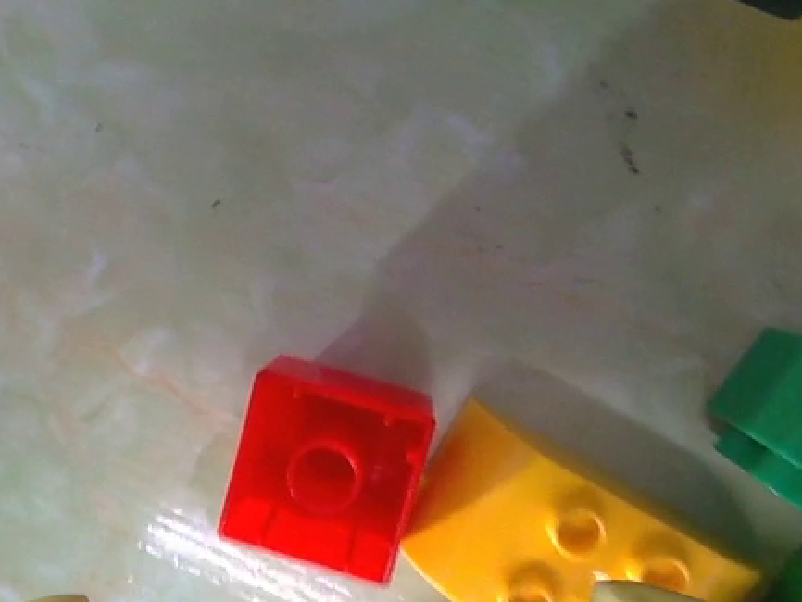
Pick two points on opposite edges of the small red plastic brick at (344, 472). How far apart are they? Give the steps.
Real span ≈ 3.2 cm
Edges: (239, 443), (416, 492)
Span in pixels = √((416 - 239)² + (492 - 443)²) = 184 px
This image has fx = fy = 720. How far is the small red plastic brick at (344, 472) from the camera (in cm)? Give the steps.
Distance = focal length × real span / span in pixels = 720 × 3.2 / 184 = 12.5 cm
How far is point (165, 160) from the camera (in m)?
0.144
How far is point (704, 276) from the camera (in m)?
0.134
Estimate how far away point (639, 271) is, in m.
0.136
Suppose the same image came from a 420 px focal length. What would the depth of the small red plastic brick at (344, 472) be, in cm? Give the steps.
Distance = focal length × real span / span in pixels = 420 × 3.2 / 184 = 7.3 cm
